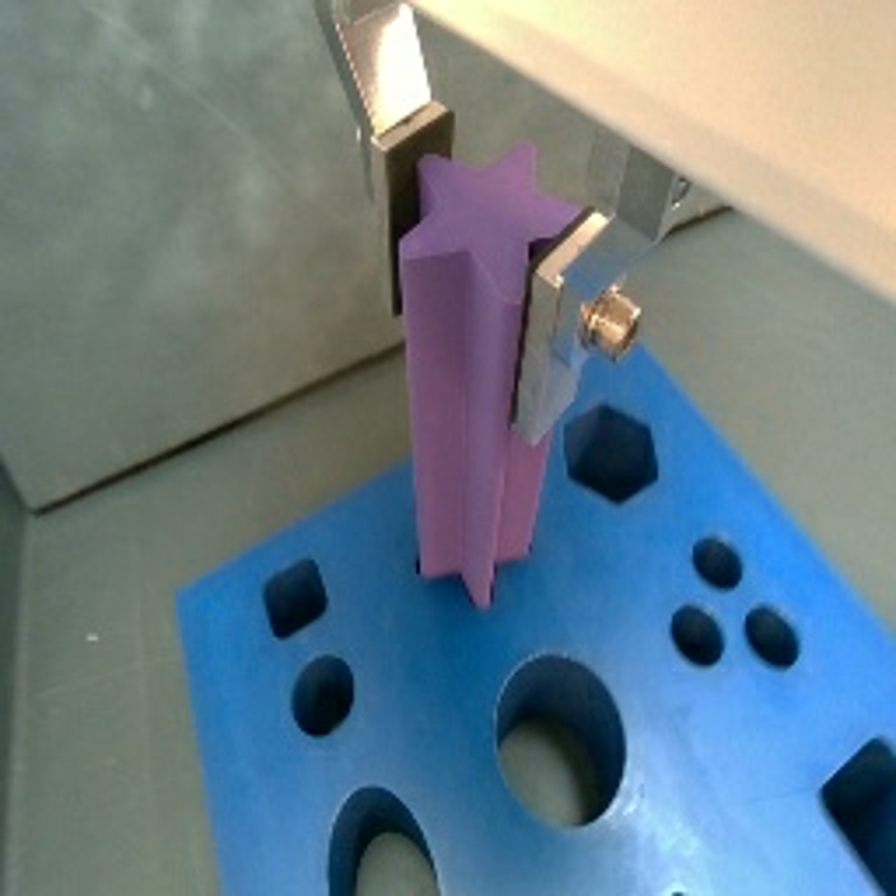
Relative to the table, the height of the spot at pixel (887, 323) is 0.0 cm.
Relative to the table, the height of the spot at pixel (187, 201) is 7.6 cm.
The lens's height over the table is 23.4 cm.
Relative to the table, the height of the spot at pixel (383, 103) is 17.5 cm.
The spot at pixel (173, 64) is 11.6 cm above the table.
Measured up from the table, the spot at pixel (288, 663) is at 4.8 cm.
